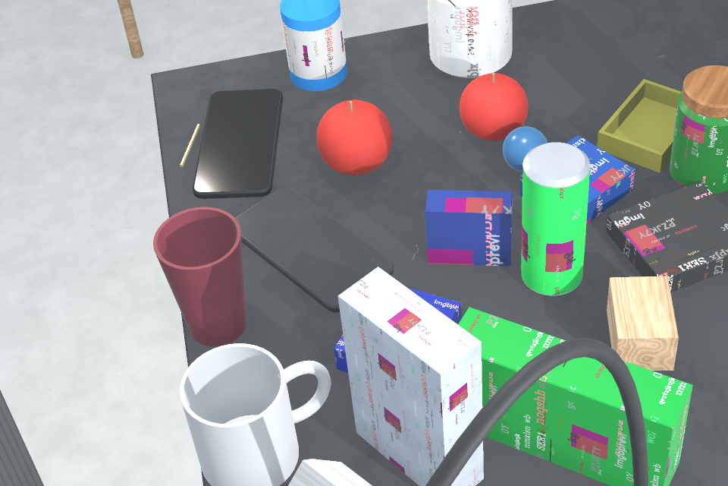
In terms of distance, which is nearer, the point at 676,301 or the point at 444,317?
the point at 444,317

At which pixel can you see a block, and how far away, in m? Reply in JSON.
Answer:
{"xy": [642, 321], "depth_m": 0.991}

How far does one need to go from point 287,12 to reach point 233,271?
346 millimetres

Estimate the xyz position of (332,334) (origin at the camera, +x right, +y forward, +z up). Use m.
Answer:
(-0.027, 1.061, -0.077)

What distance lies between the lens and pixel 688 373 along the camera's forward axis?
100.3 cm

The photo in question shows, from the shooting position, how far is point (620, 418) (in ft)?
2.867

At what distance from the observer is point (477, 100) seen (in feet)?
3.877

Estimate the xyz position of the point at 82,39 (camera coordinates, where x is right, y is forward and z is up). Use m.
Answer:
(-0.670, 2.977, 0.484)

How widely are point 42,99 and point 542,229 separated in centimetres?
203.1

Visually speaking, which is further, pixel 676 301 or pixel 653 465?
pixel 676 301

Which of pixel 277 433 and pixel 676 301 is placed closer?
pixel 277 433

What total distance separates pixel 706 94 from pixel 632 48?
9.35 inches

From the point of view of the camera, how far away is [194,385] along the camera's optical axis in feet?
3.091

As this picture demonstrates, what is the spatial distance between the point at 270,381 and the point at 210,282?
0.097 metres

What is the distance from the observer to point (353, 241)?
44.35 inches

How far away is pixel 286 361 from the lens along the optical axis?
3.426 feet

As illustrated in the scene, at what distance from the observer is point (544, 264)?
1043 mm

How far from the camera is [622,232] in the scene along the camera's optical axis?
3.574 ft

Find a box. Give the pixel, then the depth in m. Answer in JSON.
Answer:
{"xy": [675, 235], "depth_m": 1.081}
